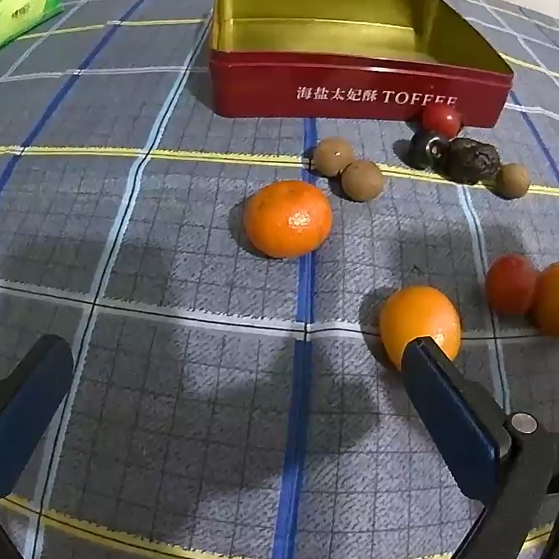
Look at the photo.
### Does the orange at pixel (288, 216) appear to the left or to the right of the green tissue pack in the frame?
Right.

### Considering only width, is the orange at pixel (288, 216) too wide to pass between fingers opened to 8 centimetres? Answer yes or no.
No.

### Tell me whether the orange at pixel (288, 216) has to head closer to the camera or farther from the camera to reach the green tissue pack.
Farther.

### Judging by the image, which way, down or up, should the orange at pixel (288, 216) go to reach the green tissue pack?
Up.

